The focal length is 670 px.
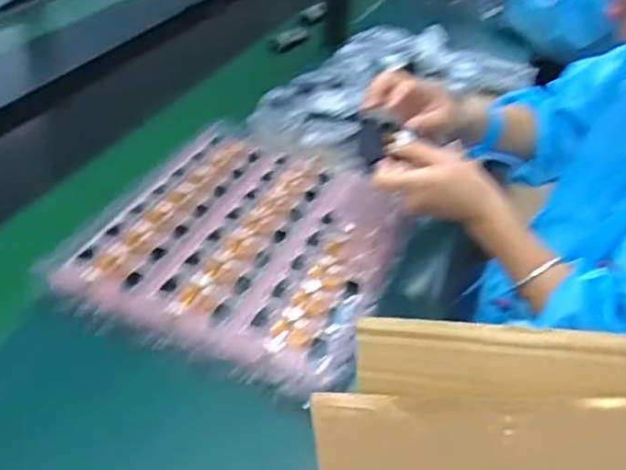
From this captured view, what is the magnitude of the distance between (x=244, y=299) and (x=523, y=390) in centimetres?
34.9

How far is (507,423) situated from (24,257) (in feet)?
1.948

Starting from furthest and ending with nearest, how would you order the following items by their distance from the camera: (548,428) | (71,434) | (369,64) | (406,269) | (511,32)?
(511,32)
(369,64)
(406,269)
(71,434)
(548,428)

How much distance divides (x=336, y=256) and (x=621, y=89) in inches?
14.27

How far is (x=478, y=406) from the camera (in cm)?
31.4

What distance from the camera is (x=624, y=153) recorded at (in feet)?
2.410

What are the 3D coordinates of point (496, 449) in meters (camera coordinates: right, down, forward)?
(0.083, 0.097, 0.309)

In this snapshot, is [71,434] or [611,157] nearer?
[71,434]

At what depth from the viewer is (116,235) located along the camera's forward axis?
667 mm

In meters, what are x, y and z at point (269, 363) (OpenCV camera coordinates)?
(-0.036, 0.108, 0.558)

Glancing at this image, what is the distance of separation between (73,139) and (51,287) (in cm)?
70.6

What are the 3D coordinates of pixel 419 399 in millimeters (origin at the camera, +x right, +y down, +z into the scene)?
(51, 79, 325)

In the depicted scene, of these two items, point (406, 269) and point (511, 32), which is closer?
point (406, 269)

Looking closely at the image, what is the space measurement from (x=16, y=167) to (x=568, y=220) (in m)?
0.844

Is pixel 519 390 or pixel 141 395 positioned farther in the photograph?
pixel 141 395

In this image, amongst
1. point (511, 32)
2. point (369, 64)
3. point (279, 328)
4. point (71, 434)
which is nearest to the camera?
point (71, 434)

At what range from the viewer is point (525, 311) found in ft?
2.181

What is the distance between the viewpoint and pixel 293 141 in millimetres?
914

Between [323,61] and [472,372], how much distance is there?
0.894 m

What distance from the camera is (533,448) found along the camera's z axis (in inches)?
11.96

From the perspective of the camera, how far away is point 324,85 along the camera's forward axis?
1000mm

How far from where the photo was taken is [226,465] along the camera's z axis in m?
0.566

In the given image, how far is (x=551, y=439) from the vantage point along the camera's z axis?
0.301 m
